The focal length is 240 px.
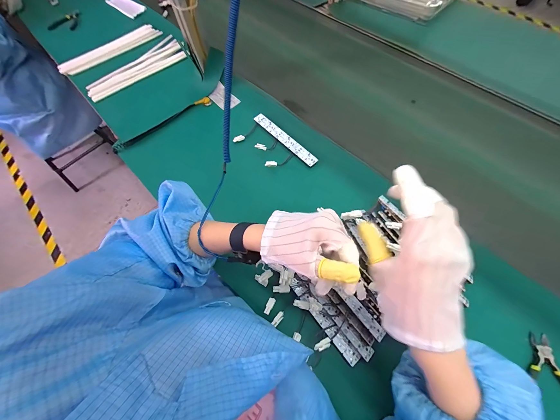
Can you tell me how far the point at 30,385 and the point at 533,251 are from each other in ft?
3.198

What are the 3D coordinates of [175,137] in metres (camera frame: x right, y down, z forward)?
(-0.280, -0.195, 0.638)

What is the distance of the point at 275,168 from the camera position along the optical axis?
521mm

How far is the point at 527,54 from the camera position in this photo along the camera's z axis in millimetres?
711

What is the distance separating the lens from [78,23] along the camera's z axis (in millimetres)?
1075

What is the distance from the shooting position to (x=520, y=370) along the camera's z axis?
0.811 feet

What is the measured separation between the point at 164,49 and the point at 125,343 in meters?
0.914

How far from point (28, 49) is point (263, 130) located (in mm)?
1931

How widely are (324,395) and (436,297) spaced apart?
0.167 metres

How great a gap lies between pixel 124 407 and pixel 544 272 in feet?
2.970

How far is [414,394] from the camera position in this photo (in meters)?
0.246

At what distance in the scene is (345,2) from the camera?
33.27 inches

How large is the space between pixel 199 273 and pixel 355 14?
38.85 inches

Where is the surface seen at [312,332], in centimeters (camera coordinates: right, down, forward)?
(5.1, 19.1, 37.0)

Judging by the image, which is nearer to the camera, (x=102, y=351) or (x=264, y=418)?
(x=102, y=351)

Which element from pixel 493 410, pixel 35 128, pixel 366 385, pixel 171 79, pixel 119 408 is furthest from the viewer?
pixel 35 128

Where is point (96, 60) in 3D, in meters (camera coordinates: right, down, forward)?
(-0.668, -0.545, 0.865)

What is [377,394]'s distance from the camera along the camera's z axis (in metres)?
0.335

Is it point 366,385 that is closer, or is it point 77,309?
point 77,309

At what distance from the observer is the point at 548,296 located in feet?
1.128

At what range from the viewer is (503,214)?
2.242ft

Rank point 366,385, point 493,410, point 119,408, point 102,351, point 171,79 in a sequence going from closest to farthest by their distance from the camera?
1. point 119,408
2. point 102,351
3. point 493,410
4. point 366,385
5. point 171,79

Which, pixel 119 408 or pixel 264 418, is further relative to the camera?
pixel 264 418
